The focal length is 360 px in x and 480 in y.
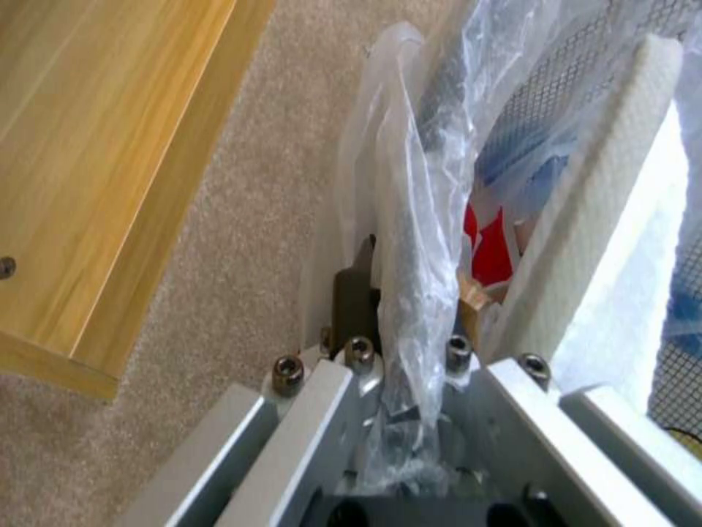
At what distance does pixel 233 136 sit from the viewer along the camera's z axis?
1.231ft

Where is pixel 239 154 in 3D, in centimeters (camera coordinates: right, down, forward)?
(-11.7, -8.9, 37.8)

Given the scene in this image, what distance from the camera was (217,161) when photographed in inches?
14.19

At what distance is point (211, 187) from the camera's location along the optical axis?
353 mm

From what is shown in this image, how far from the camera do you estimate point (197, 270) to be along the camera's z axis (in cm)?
33.6

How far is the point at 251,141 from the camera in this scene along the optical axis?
39.0 centimetres

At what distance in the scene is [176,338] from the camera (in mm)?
323

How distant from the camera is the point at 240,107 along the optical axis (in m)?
0.385

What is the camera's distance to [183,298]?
0.327m

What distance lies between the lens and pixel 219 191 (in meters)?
0.358
